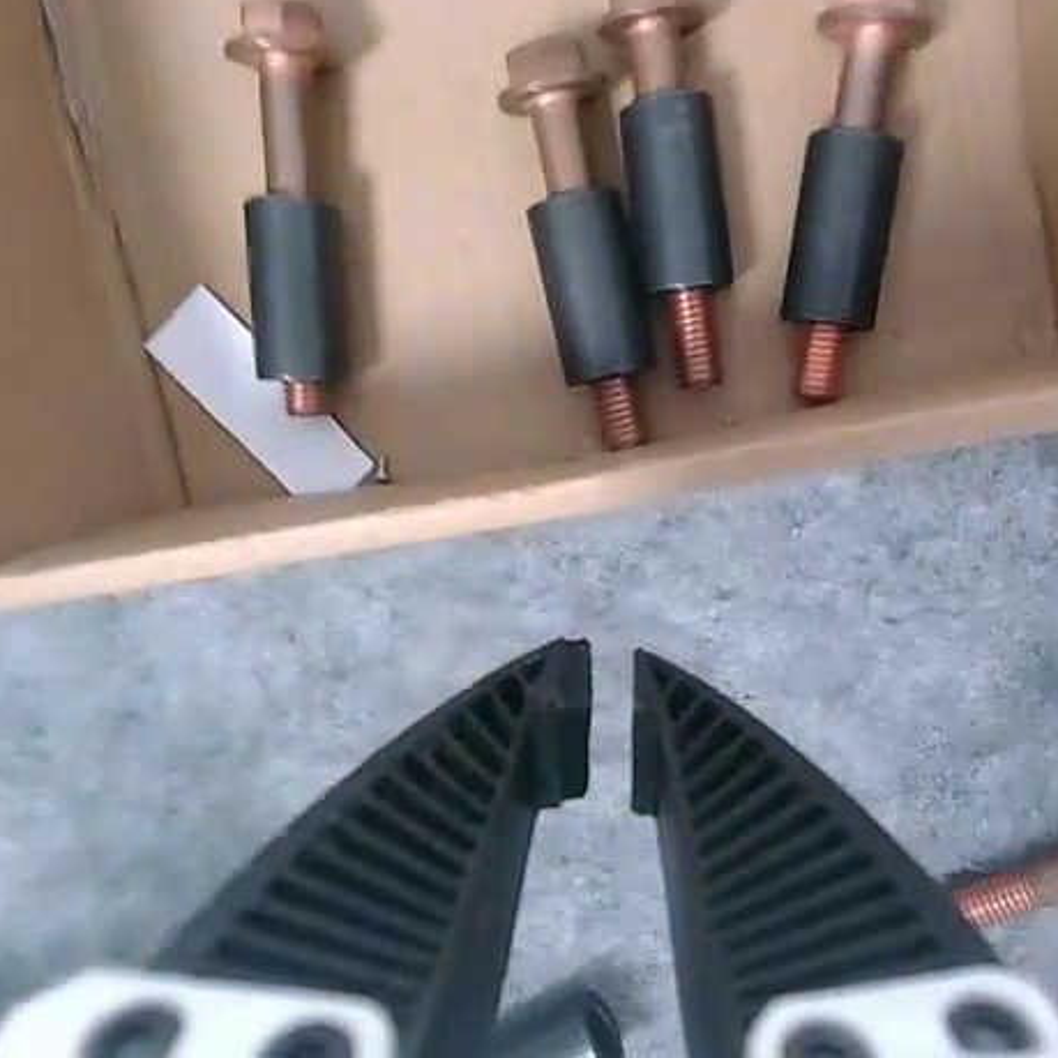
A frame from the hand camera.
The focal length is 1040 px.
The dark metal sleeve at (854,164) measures 1.7 cm across.
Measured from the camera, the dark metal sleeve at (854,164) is 18.9 cm away.
